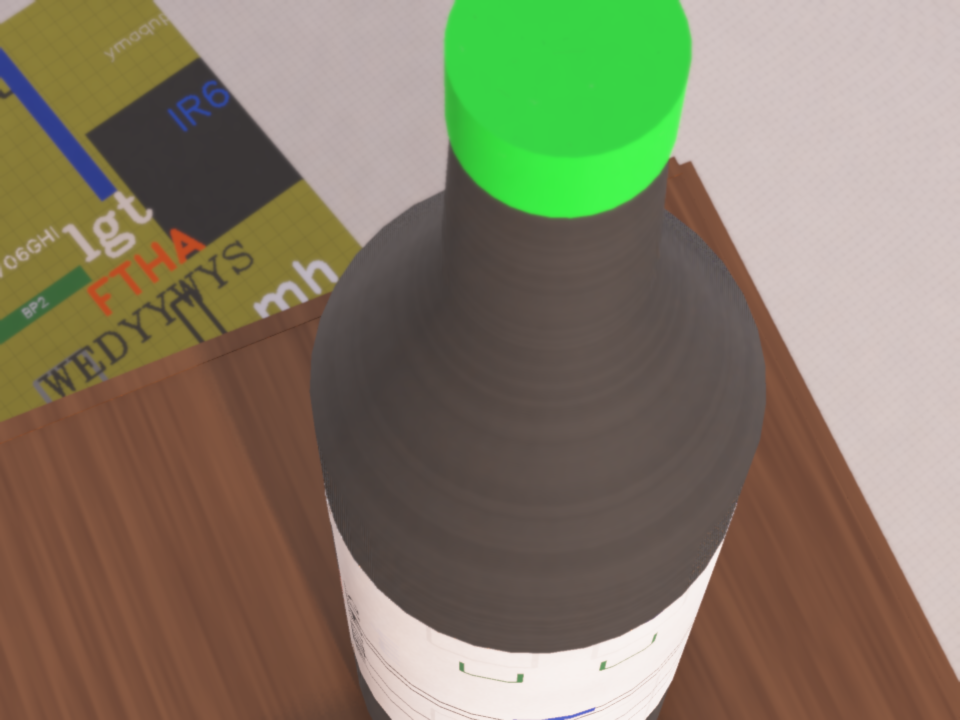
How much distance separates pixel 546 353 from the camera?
1.101ft

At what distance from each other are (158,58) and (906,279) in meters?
1.083

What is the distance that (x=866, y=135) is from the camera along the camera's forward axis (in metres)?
2.266

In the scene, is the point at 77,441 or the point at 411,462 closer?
the point at 411,462

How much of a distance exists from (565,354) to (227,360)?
265 millimetres

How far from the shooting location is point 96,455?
1.906 ft

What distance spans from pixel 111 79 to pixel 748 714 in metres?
0.821

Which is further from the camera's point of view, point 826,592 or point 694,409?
point 826,592

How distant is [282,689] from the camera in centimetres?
56.0

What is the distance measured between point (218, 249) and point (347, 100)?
1031 millimetres

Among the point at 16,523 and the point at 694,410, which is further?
the point at 16,523

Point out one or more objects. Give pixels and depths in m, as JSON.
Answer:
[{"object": "bottle", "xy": [537, 385], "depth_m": 0.341}]

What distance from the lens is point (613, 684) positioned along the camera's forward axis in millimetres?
449

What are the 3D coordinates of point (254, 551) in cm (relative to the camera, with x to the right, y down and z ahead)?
(-5.5, 4.7, 57.2)

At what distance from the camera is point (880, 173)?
2.252m

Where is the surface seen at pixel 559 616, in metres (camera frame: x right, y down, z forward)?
(0.013, 0.042, 0.387)

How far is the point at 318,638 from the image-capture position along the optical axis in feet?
1.853

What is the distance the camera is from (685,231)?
0.380 metres
